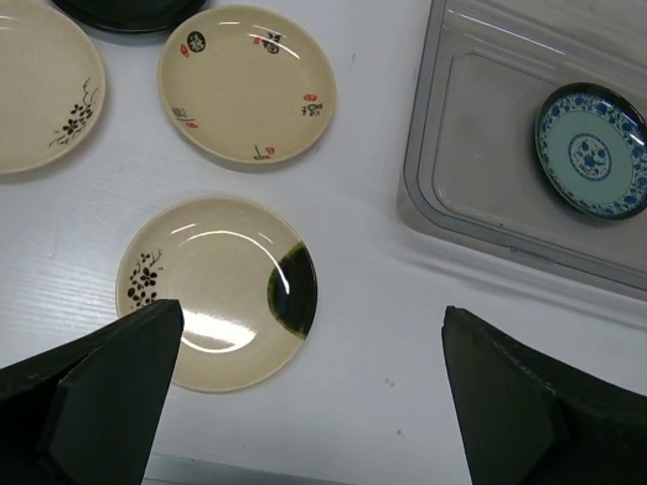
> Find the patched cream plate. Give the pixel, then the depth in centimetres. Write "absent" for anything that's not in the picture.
<211, 289>, 38.7 cm
